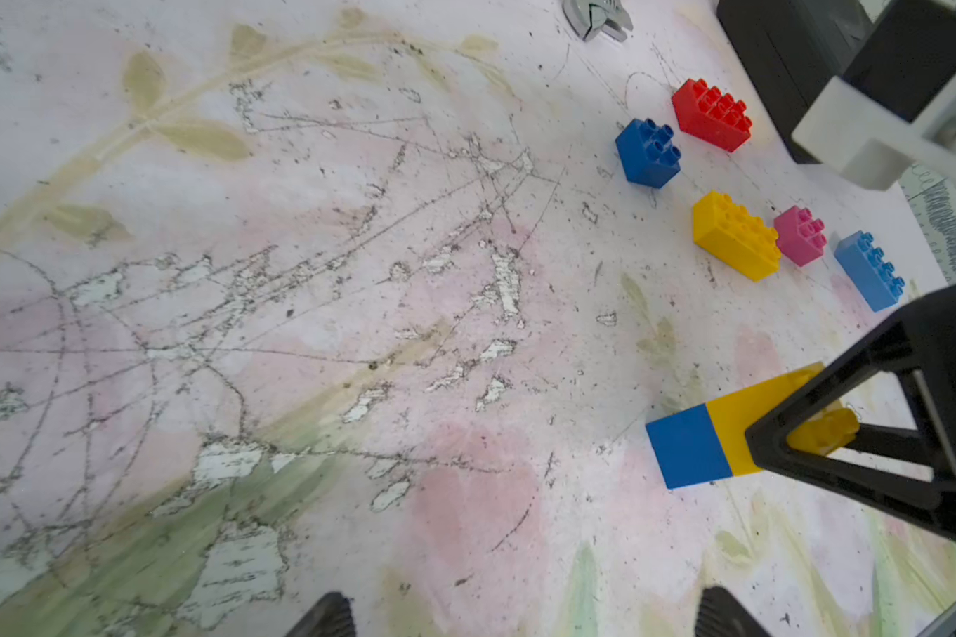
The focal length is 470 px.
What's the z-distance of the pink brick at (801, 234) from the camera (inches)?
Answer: 15 in
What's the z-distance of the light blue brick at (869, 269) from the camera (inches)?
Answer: 17 in
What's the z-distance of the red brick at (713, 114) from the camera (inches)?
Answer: 14 in
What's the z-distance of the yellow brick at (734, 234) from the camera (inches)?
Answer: 12 in
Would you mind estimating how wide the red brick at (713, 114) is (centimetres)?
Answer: 4 cm
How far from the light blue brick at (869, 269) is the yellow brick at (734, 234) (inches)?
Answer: 8 in
